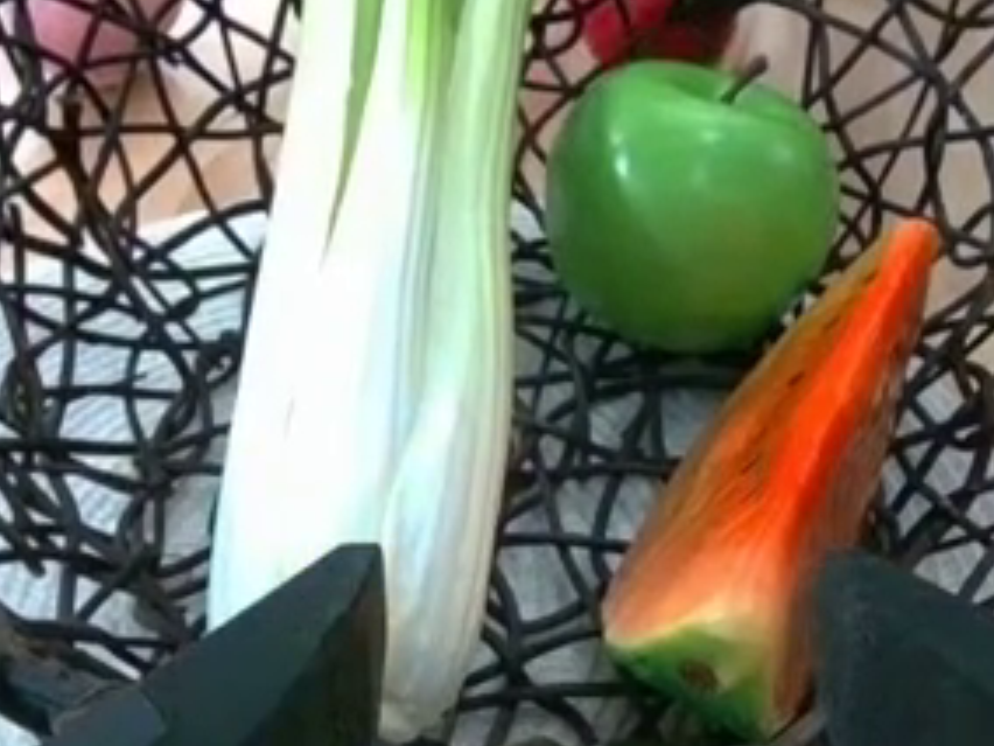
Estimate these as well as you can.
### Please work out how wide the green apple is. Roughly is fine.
I'd say 77 mm.

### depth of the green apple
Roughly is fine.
Its depth is about 290 mm.

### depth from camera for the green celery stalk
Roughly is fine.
225 mm or so.

